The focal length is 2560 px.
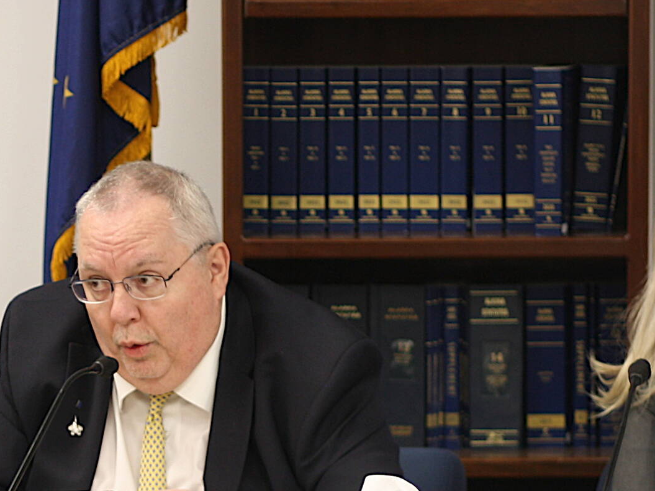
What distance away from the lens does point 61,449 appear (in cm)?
411

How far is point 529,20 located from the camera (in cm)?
613

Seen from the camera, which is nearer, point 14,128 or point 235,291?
point 235,291

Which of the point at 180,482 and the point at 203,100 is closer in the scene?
the point at 180,482

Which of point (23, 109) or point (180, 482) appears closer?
point (180, 482)

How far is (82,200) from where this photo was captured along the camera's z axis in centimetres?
414

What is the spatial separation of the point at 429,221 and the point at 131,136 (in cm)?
68

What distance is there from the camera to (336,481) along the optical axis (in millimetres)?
3992

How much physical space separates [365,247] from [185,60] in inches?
37.8

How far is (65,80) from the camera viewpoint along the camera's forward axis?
554 centimetres

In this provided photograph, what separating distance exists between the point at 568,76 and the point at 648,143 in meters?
0.28

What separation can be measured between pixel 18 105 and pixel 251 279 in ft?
6.32

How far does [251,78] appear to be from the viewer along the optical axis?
5.66 metres

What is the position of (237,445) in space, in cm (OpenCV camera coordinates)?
(-14, 32, 407)

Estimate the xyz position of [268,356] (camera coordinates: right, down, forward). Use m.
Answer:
(-0.10, 0.18, 4.20)

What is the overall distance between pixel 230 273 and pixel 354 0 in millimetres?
1214

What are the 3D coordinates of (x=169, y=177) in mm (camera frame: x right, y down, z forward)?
(-256, -110, 4162)

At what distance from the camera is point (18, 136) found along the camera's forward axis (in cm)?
624

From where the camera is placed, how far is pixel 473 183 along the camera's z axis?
223 inches

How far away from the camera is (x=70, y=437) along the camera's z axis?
412 centimetres

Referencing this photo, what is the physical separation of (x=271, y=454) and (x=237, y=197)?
1.47 meters
